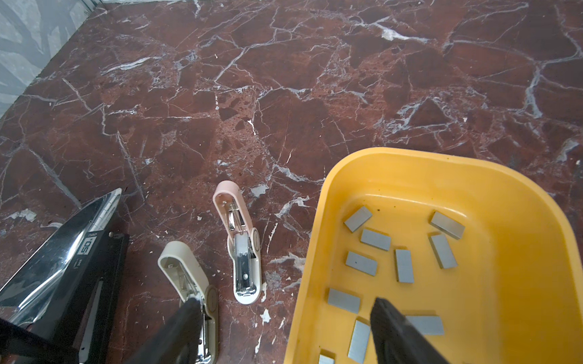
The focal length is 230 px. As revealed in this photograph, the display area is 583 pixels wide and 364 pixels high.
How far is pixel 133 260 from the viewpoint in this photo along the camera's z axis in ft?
0.86

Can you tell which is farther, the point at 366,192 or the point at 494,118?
the point at 494,118

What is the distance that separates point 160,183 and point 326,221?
0.749 ft

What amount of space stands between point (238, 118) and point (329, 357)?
28.0 centimetres

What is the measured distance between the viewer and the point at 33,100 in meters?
0.42

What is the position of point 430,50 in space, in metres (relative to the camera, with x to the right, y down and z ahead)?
(0.193, -0.172, 0.322)

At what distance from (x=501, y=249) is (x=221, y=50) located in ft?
1.46

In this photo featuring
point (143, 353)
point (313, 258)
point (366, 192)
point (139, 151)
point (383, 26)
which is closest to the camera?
point (143, 353)

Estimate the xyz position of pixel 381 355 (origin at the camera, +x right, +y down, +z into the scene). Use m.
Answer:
(0.032, 0.058, 0.084)

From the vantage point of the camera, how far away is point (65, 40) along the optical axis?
54.6 centimetres

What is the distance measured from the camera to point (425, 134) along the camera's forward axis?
0.894 ft

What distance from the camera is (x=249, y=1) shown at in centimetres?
43.9

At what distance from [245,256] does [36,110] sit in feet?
1.64

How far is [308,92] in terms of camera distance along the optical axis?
325 mm

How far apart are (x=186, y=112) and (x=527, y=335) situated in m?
0.42

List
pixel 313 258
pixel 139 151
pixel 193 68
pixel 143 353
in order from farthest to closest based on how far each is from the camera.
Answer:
pixel 193 68 → pixel 139 151 → pixel 313 258 → pixel 143 353

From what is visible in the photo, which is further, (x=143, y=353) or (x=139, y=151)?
(x=139, y=151)

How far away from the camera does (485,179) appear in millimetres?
187

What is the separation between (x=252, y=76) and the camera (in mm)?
353

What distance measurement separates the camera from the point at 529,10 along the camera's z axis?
12.78 inches

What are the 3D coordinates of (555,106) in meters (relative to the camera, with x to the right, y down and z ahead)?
(0.293, -0.079, 0.264)

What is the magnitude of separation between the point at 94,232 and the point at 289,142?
243mm

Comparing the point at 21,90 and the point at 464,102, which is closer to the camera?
the point at 464,102
